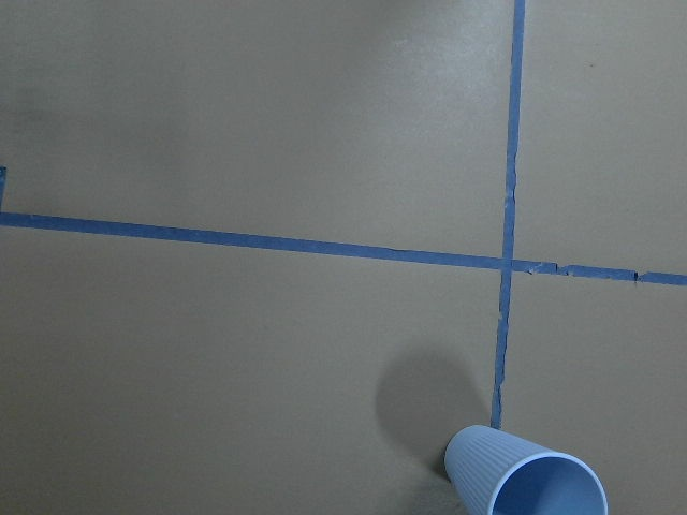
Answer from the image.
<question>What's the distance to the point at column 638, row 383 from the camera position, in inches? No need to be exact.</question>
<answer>Close to 18 inches.</answer>
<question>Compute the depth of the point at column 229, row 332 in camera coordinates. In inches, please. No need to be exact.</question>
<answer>That's 15 inches.</answer>
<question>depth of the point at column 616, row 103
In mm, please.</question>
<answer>The camera is 452 millimetres from the point at column 616, row 103.</answer>
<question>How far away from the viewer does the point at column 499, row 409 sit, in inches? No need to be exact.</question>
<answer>Somewhere near 17 inches.</answer>
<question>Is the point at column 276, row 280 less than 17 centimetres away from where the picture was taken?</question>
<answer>no</answer>
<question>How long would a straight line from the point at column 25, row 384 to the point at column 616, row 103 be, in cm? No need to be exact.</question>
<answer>I get 54 centimetres.</answer>
